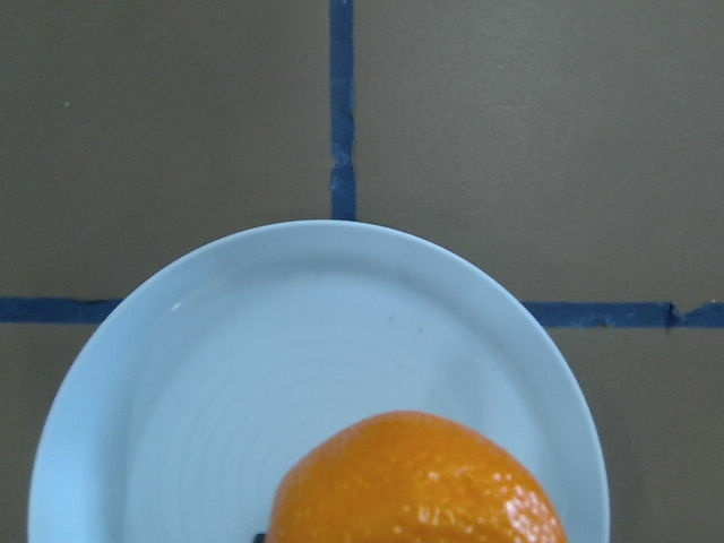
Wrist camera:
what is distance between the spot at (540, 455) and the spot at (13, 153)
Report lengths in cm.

Roughly 23.4 cm.

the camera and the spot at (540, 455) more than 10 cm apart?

Yes.

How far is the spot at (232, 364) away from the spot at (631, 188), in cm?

Roughly 17.2 cm.

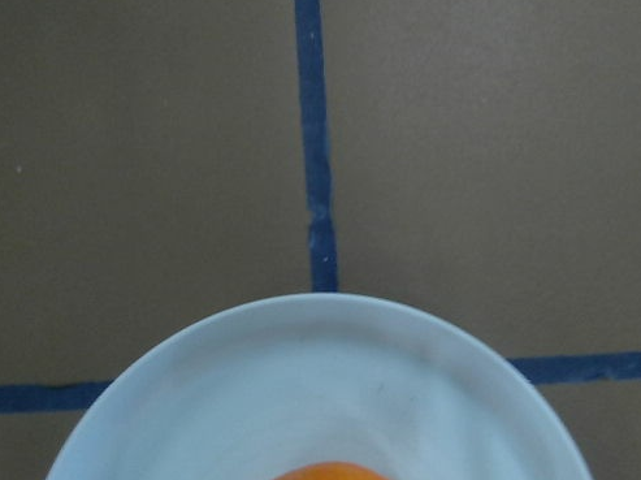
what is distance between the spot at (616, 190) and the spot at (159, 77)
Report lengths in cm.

Roughly 18.1 cm.

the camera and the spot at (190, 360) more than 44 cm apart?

No.

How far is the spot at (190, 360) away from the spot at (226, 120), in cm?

Roughly 9.1 cm.

